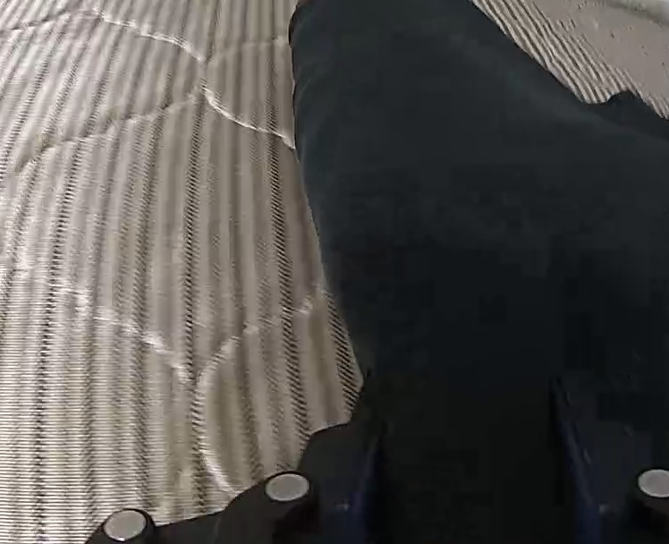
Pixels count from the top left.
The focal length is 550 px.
(1) how far away is the spot at 358,421 from the camera in this shot
(in inches) A rough figure will do. Say it as you would aloud.
Solution: four inches
(2) From the camera, how far is the striped mattress at pixel 31,245, in inches? A rough figure will do. Say it as you would aloud. Don't guess: give missing if it isn't shown.
Solution: seven inches
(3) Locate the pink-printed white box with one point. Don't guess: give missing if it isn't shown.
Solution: missing
